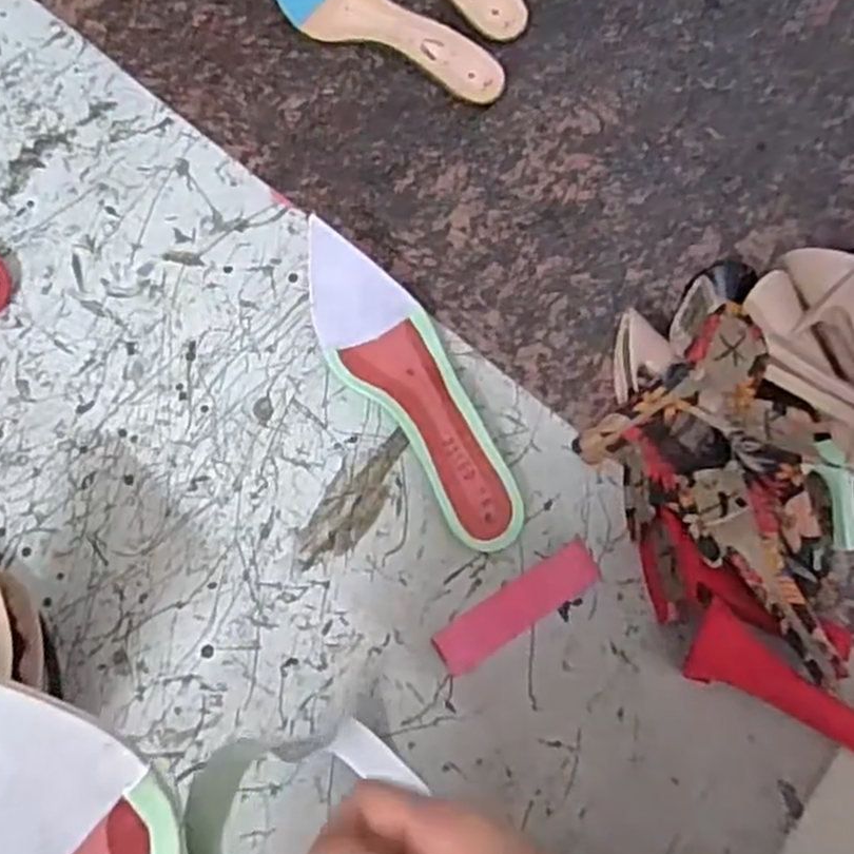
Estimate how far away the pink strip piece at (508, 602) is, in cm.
53.0
